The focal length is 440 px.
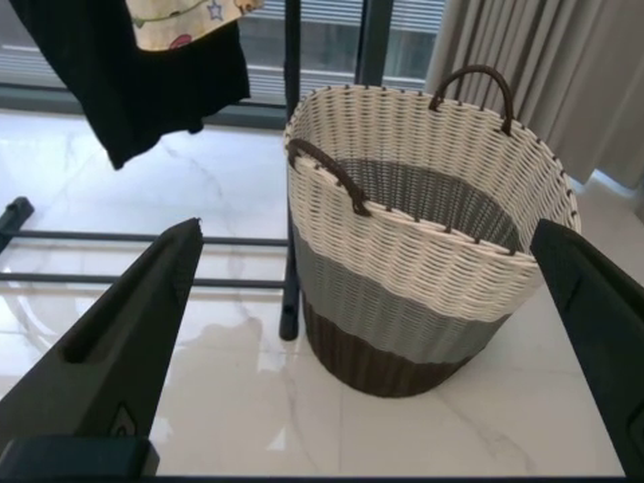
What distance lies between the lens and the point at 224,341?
89.9cm

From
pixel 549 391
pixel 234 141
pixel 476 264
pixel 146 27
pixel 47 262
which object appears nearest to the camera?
pixel 476 264

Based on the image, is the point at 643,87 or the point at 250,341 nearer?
the point at 250,341

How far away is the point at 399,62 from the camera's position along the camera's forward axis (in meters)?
1.425

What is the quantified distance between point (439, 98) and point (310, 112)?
22.8cm

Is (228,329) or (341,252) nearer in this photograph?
(341,252)

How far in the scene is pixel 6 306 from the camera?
0.920 metres

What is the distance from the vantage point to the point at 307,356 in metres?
0.885

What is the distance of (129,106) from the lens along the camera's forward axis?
72.1cm

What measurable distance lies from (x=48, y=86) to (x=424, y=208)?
4.766 ft

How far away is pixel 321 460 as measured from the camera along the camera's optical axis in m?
0.728

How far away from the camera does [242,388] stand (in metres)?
0.825

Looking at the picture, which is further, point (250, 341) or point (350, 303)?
point (250, 341)

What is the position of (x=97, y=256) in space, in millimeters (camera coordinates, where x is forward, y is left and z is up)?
(1047, 538, -37)

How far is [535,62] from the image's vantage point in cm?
114.9

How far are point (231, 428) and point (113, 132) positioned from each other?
54.7cm

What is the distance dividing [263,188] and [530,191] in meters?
0.799

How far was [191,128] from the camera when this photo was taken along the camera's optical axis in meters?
0.829

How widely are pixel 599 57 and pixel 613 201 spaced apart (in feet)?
1.478

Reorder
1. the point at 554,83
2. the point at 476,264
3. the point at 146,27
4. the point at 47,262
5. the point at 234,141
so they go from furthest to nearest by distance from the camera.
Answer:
1. the point at 234,141
2. the point at 554,83
3. the point at 47,262
4. the point at 146,27
5. the point at 476,264

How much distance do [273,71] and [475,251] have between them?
122.6 centimetres

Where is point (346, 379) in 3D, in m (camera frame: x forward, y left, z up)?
(0.823, -0.048, -0.261)

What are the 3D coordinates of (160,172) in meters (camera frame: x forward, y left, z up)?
(1.322, 0.488, 0.209)
